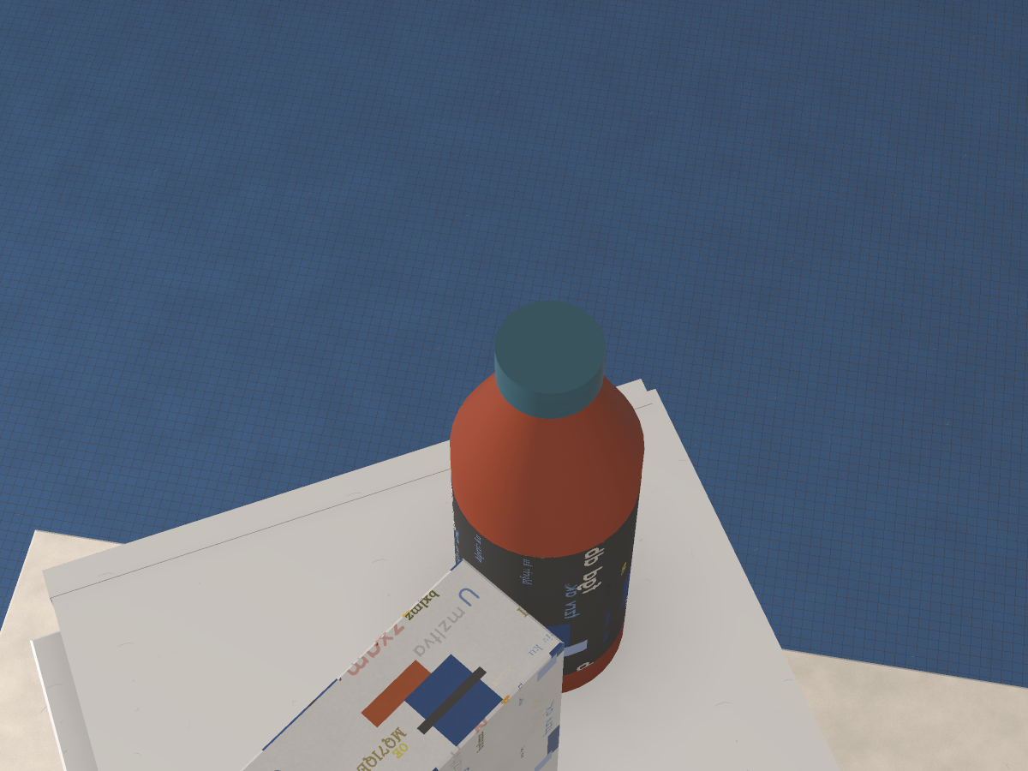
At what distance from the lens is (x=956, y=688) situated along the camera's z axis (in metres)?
1.36

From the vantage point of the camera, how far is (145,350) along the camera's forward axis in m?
2.44

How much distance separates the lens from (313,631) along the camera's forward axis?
664 mm

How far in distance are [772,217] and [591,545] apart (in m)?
2.03

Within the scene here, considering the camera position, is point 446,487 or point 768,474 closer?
point 446,487

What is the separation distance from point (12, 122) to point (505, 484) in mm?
2232

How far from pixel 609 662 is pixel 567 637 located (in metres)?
0.05

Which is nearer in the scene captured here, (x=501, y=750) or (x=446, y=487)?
(x=501, y=750)

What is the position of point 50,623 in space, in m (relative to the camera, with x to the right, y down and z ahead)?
(-0.333, 0.171, 1.388)

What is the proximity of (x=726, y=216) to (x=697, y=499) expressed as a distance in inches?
74.49

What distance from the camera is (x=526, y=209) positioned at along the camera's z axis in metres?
2.56

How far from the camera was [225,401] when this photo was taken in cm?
240.1

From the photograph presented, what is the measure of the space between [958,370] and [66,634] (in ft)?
6.25

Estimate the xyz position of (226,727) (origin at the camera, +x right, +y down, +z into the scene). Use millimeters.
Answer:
(-96, 114, 646)

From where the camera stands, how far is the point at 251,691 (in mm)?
652

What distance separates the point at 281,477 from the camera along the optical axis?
2344 millimetres

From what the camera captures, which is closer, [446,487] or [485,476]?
[485,476]

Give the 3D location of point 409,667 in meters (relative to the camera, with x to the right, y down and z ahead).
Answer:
(-0.025, 0.069, 0.469)

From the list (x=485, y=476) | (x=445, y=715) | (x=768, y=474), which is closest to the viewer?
(x=445, y=715)

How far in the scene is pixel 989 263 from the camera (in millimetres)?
2513

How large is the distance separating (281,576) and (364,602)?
1.22 inches

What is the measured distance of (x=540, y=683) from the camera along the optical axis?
0.48 meters

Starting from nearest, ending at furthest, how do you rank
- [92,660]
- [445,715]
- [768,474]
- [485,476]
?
[445,715], [485,476], [92,660], [768,474]
